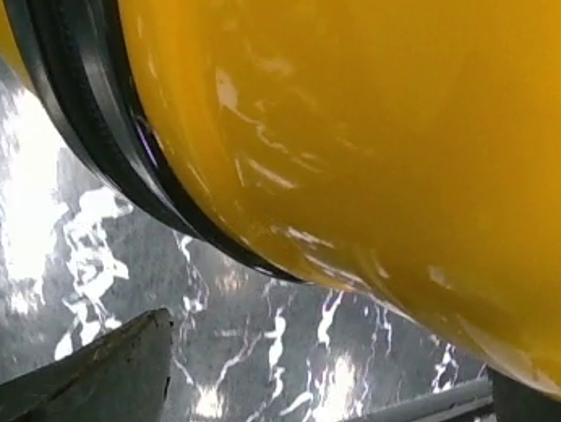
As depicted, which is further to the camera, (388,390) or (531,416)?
(388,390)

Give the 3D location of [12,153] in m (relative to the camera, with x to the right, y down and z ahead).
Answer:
(-0.094, -0.020, 0.233)

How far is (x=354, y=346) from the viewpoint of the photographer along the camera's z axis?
383mm

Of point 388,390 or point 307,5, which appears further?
point 388,390

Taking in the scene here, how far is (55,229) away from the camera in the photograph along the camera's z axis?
25.2 cm

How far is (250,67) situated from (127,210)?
7.69 inches

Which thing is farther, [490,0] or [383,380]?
[383,380]

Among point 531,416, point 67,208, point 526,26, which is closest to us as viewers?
point 526,26

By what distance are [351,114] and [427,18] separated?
0.55 inches

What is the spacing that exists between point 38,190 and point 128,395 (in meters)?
0.143

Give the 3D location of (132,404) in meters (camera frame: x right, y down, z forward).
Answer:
(-0.028, 0.037, 0.122)

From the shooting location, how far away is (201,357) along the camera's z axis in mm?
317

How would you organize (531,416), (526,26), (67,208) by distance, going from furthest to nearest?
(67,208)
(531,416)
(526,26)

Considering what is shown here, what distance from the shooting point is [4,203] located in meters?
0.238

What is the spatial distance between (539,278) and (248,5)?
4.5 cm

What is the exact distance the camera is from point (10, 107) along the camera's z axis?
228 mm

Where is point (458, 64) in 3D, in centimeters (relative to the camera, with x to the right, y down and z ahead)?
(1.8, -1.5, 6.2)

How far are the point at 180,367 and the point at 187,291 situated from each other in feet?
0.139

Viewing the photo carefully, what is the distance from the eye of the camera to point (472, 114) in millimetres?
63

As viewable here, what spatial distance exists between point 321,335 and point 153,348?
0.235m

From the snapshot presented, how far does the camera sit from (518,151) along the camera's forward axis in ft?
0.201

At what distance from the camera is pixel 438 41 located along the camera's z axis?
6.3 cm

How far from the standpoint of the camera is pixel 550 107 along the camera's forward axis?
59 millimetres
